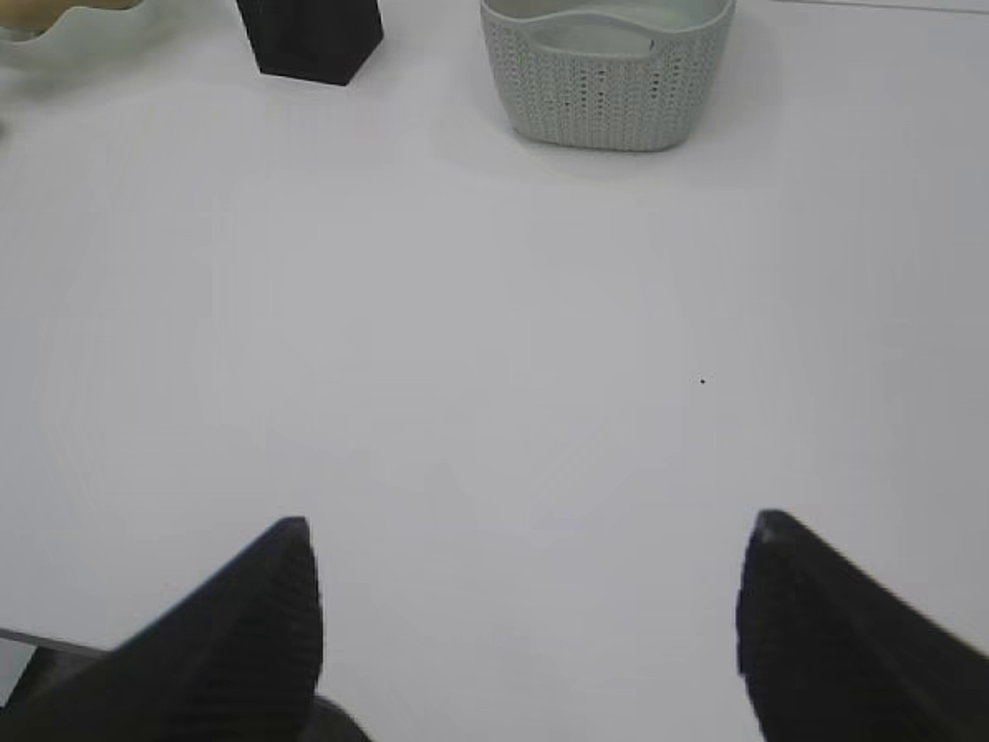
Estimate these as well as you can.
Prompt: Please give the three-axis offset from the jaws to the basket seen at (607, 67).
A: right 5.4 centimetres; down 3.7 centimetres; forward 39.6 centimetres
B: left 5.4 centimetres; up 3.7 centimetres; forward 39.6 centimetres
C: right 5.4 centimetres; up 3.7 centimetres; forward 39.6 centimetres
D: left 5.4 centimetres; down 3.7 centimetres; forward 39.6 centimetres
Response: C

